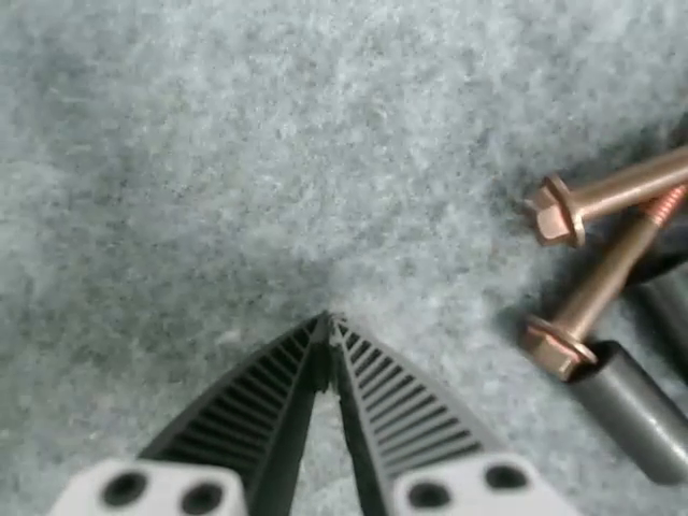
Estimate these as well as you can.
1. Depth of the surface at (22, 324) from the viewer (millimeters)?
150 millimeters
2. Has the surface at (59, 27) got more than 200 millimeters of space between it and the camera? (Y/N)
N
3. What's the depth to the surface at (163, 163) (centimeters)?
14.9 centimeters
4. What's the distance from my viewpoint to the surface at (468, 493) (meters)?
0.070 meters
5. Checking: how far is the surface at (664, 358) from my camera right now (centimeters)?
13.3 centimeters
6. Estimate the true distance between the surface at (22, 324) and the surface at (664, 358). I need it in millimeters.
189 millimeters
